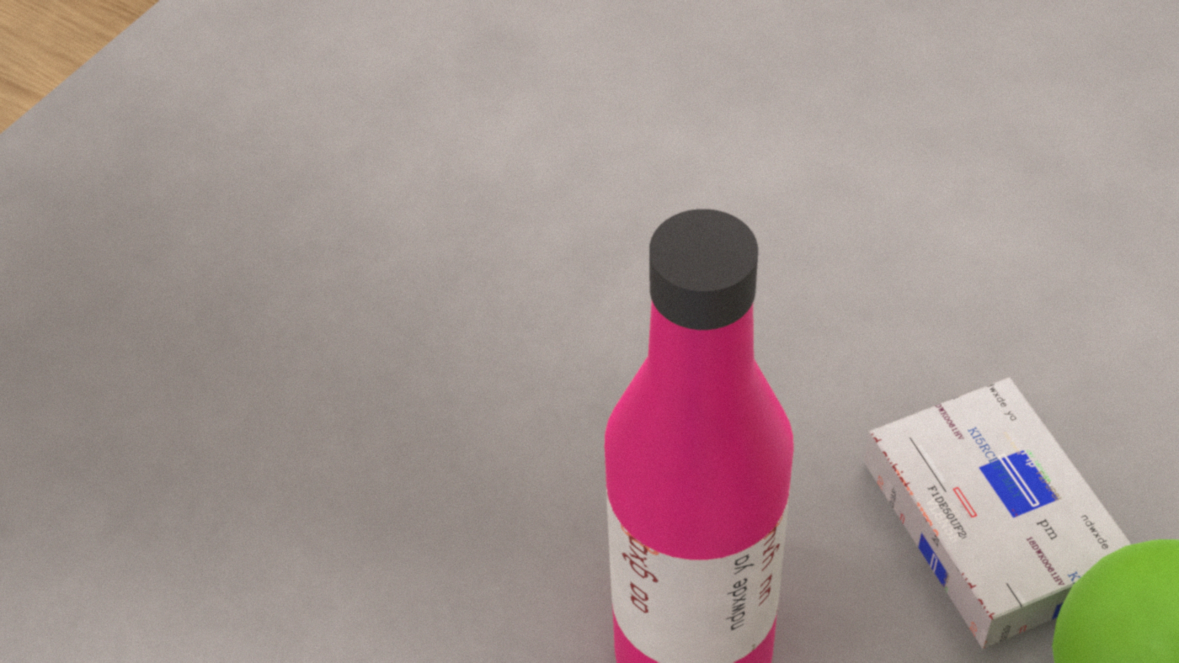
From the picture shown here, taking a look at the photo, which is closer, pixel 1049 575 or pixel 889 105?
pixel 1049 575

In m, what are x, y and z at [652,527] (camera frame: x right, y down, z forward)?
(0.020, 0.062, 0.541)

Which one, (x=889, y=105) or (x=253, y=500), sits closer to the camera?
(x=253, y=500)

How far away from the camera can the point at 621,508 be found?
54.9cm

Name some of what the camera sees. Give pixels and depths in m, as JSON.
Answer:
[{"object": "bottle", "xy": [698, 461], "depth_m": 0.518}]

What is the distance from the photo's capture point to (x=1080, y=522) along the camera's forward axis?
2.157 ft

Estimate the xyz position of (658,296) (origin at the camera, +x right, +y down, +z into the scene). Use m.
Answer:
(0.019, -0.010, 0.479)

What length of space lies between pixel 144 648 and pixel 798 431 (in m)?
0.275

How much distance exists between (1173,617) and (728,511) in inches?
6.43

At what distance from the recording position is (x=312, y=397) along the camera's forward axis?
2.416 feet

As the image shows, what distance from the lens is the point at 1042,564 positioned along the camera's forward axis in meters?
0.647

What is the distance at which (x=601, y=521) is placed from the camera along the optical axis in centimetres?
69.3

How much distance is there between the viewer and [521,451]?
0.716 meters

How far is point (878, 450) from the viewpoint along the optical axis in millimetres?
685

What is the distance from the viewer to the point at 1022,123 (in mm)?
822

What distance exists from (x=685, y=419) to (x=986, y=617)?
190 mm

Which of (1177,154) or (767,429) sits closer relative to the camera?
(767,429)
